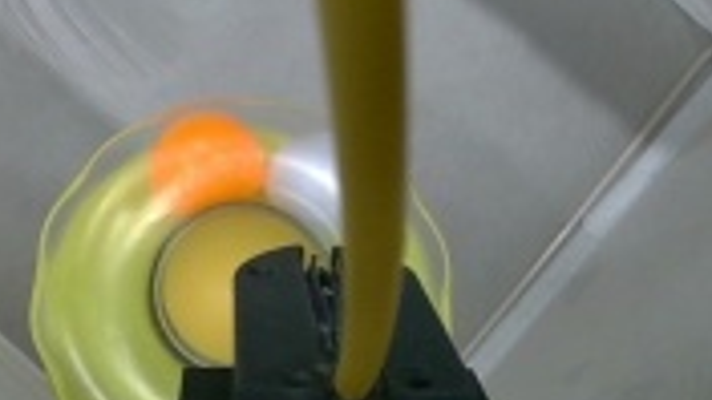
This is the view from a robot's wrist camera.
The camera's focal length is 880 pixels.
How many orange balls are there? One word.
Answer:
One
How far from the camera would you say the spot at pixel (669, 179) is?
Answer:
13.2 inches.
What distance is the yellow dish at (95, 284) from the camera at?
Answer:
6.6 inches.
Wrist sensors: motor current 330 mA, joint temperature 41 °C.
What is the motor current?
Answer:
The motor current is 330 mA.
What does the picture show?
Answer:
A black gripper holds a long yellow stick-like object above a yellow-green dish with an orange ball and a whitish item in it, on a grey surface.
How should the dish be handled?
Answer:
Grip its rim gently and keep it level so nothing inside rolls out.
